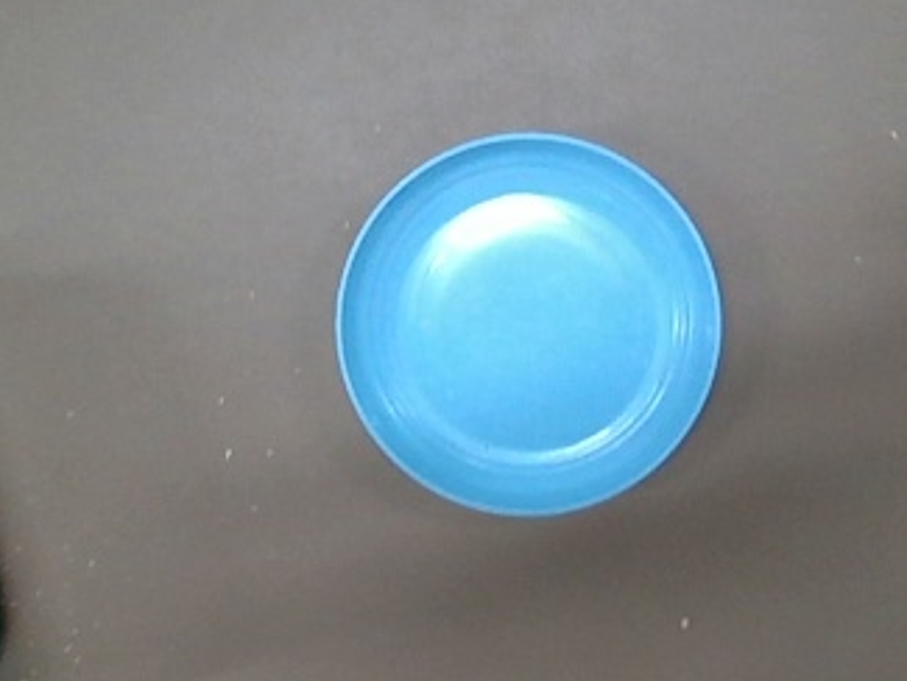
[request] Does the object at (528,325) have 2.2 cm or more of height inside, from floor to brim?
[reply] No
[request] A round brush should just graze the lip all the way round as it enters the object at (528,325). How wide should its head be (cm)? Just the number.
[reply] 18.7
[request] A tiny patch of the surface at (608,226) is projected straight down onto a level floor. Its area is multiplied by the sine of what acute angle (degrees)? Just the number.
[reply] 81
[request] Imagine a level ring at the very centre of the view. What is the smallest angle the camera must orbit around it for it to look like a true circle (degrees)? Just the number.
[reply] 7
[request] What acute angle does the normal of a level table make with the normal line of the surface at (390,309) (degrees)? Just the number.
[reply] 15
